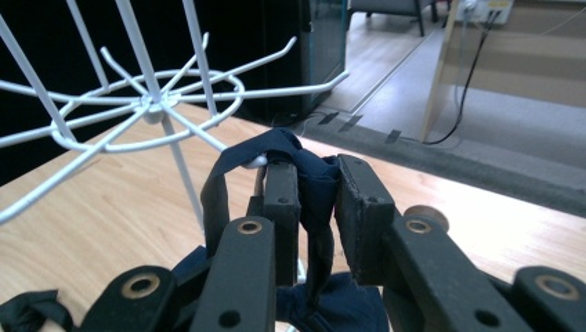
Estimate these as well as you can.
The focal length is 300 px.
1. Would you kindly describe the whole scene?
A black two-fingered gripper is holding a piece of dark navy fabric beside a white wire rack with arms spreading out from its centre. They are above a light wood-look tabletop, where more dark fabric can be seen. In the background there are a dark upright panel, a floor, part of a chair and a cable hanging from a white box.
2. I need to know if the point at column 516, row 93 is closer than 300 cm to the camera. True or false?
True
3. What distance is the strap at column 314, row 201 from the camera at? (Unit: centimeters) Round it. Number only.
10
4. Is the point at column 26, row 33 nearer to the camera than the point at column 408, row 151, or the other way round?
point at column 26, row 33
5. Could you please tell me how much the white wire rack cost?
The photo can't show its price.
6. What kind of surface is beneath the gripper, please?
It is a light tabletop with a wood-grain look.
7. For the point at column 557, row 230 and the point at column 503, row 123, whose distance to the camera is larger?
point at column 503, row 123
